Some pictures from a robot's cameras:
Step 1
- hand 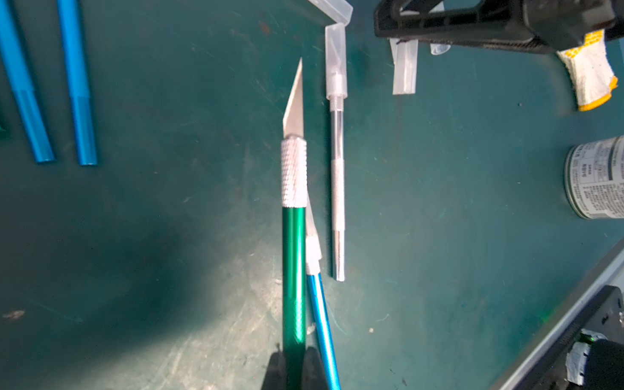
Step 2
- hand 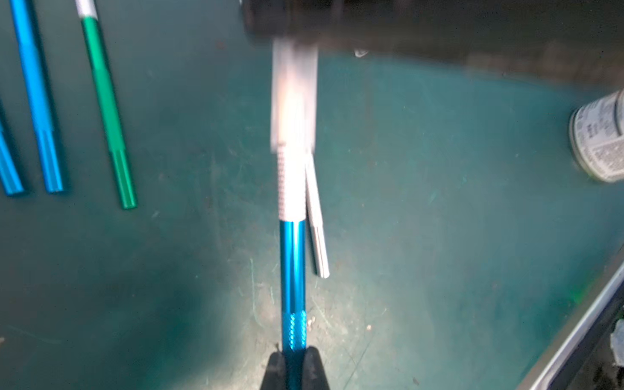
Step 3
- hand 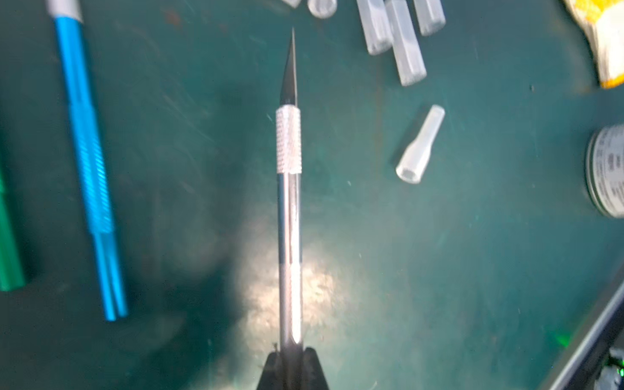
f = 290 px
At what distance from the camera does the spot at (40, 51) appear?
Looking through the camera, the spot at (40, 51) is about 3.4 inches away.
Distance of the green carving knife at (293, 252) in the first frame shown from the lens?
The camera is separated from the green carving knife at (293, 252) in the first frame shown by 3.5 inches.
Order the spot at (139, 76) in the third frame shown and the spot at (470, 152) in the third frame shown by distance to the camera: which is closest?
Checking the spot at (139, 76) in the third frame shown against the spot at (470, 152) in the third frame shown, the one with less depth is the spot at (139, 76) in the third frame shown.
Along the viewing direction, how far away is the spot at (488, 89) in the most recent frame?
The spot at (488, 89) in the most recent frame is at a depth of 7.6 inches.
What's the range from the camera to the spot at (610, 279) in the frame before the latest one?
The spot at (610, 279) in the frame before the latest one appears at a camera distance of 10.7 inches.
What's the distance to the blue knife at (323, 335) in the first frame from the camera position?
The distance between the camera and the blue knife at (323, 335) in the first frame comes out to 6.5 inches.
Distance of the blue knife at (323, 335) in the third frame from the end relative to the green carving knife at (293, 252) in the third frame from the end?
The green carving knife at (293, 252) in the third frame from the end and the blue knife at (323, 335) in the third frame from the end sit about 3.8 inches from each other.
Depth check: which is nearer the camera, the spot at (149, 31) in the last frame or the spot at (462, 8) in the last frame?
Between the spot at (149, 31) in the last frame and the spot at (462, 8) in the last frame, the one more in the foreground is the spot at (149, 31) in the last frame.
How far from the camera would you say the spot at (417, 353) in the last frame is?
The photo places the spot at (417, 353) in the last frame at a depth of 6.5 inches.
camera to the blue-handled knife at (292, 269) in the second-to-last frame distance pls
The z-distance from the camera to the blue-handled knife at (292, 269) in the second-to-last frame is 3.3 inches.
